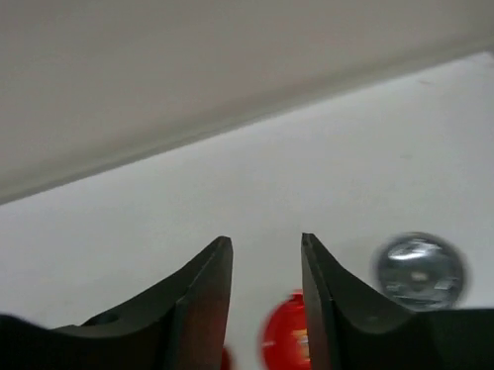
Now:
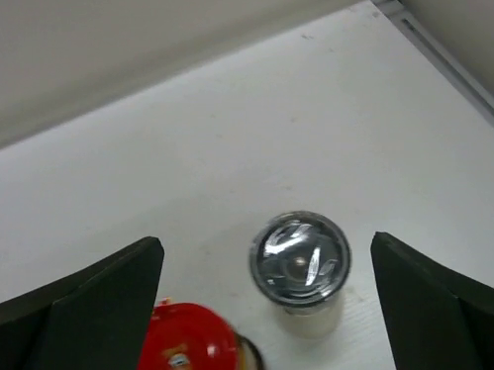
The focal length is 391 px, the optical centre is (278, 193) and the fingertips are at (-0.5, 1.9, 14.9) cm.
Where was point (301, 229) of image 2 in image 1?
[421, 247]
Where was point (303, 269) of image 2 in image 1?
[420, 283]
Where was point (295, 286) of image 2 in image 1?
[415, 295]
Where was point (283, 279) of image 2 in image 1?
[403, 288]
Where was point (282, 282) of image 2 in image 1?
[402, 290]
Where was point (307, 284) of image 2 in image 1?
[426, 295]
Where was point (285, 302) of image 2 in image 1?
[405, 307]
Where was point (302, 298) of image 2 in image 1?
[421, 306]
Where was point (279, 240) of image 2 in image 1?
[402, 253]
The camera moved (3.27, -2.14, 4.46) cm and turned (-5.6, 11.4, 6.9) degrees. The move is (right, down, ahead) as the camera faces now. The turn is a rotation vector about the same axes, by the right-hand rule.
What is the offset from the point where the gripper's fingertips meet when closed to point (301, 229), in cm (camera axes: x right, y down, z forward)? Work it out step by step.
Match in image 1: (421, 247)
Lens distortion: small
Corrected for the turn = (421, 247) rotated by (5.6, -11.4, -6.9) degrees = (340, 195)
Parallax in x = 340 - 301 = 39 px
Pixels from centre = 340 - 278 = 62 px
Depth = (focal length × move right - pixels from centre × move ahead) / parallax = (391 × 3.27 - 62 × 4.46) / 39 = (1278.57 - 276.52) / 39 = 1002.05 / 39 = 25.7 cm
Right of the camera = (x - centre x) × depth / focal length = (301 - 278) × 25.7 / 391 = 1.5 cm
Down from the camera = (y - centre y) × depth / focal length = (229 - 193) × 25.7 / 391 = 2.4 cm
Offset = (right, down, depth) - fingertips = (1.5, 2.4, 25.7) - (-0.5, 1.9, 14.9) = (2.0, 0.5, 10.8) cm
Between the fingers? no
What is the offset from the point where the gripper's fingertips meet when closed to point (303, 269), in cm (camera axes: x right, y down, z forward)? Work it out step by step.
Match in image 1: (420, 283)
Lens distortion: small
Corrected for the turn = (420, 283) rotated by (5.6, -11.4, -6.9) degrees = (342, 228)
Parallax in y = 228 - 269 = -41 px
Pixels from centre = 228 - 193 = 35 px
Depth = (focal length × move down - pixels from centre × move ahead) / parallax = (391 × (-2.14) - 35 × 4.46) / (-41) = (-836.74 - 156.1) / (-41) = -992.84 / (-41) = 24.2 cm
Right of the camera = (x - centre x) × depth / focal length = (303 - 278) × 24.2 / 391 = 1.5 cm
Down from the camera = (y - centre y) × depth / focal length = (269 - 193) × 24.2 / 391 = 4.7 cm
Offset = (right, down, depth) - fingertips = (1.5, 4.7, 24.2) - (-0.5, 1.9, 14.9) = (2.0, 2.8, 9.3) cm
Between the fingers? no
